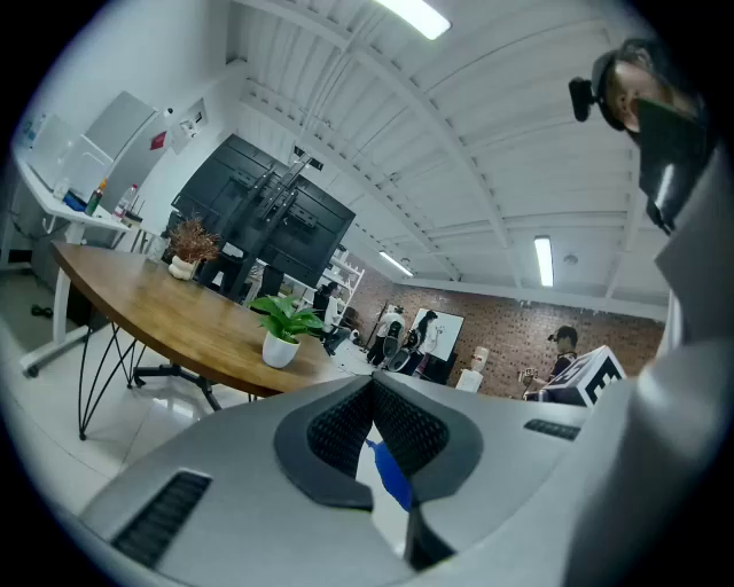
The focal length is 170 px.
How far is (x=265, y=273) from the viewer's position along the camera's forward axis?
2129 mm

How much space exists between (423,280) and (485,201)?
307.6 cm

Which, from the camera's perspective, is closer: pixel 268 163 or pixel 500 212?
pixel 268 163

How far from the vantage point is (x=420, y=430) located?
6.2 centimetres

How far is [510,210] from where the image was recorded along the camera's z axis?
1809 mm

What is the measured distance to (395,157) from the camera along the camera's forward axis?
196.5 centimetres

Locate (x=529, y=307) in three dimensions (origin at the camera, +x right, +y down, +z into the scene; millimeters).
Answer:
(3166, 304, 2704)

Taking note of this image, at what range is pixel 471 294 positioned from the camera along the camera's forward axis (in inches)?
146.57

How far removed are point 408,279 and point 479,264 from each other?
208.1 cm

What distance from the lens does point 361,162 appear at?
7.370 feet

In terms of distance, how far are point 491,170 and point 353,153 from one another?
6.065 feet

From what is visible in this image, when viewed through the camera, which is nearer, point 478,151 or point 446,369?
point 478,151

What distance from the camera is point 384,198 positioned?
108.01 inches

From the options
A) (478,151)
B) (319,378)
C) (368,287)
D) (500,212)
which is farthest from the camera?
(368,287)

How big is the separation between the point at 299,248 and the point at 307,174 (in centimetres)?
271.5

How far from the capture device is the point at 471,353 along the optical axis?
10.326 ft

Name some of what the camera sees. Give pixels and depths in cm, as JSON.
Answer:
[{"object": "pot", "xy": [280, 349], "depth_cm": 41.3}]

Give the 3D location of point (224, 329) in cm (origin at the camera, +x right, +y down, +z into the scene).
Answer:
(-45.1, 11.6, 44.3)
